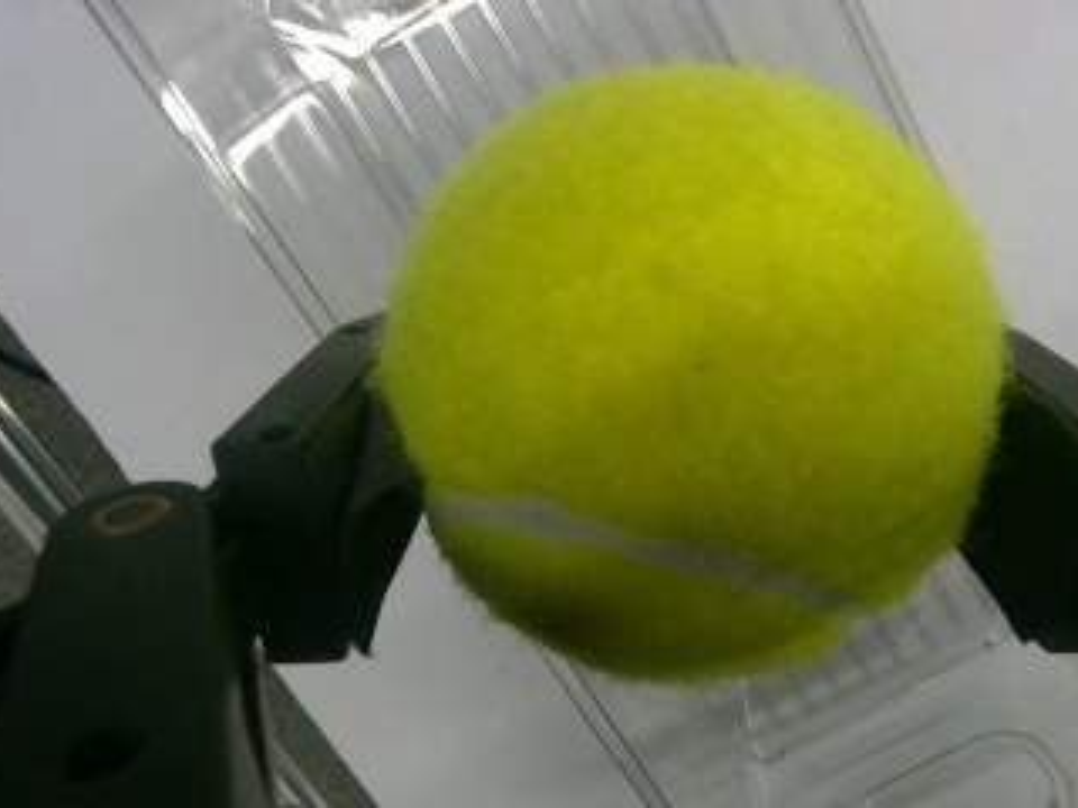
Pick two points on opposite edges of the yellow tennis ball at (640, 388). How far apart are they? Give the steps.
True size ≈ 5.9 cm
Endpoints: (415, 463), (987, 273)
Apparent size = sqrt((987 - 415)^2 + (463 - 273)^2) = 603 px
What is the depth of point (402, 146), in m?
0.18
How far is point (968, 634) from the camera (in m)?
0.22
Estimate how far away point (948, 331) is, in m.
0.07
